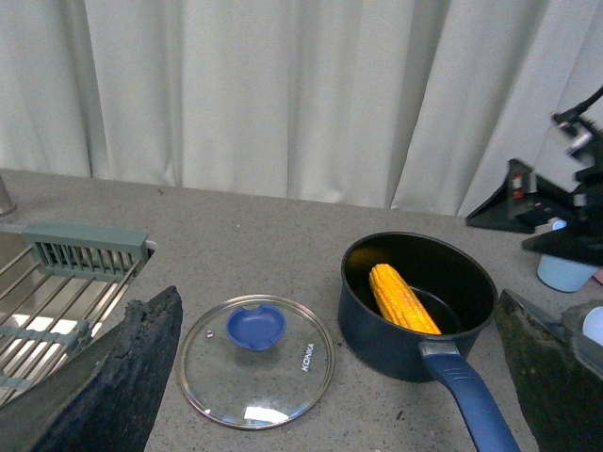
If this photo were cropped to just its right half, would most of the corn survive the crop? Yes.
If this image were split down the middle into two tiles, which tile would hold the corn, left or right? Right.
